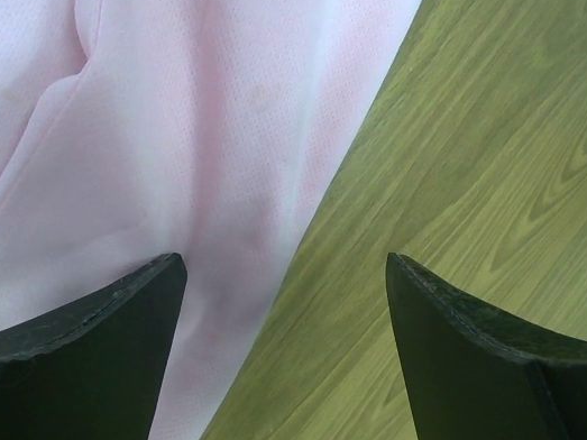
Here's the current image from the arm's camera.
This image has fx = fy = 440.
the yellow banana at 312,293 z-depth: not in frame
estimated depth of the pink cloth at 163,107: 13 cm
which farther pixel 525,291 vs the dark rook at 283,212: no dark rook in view
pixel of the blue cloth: no blue cloth in this image
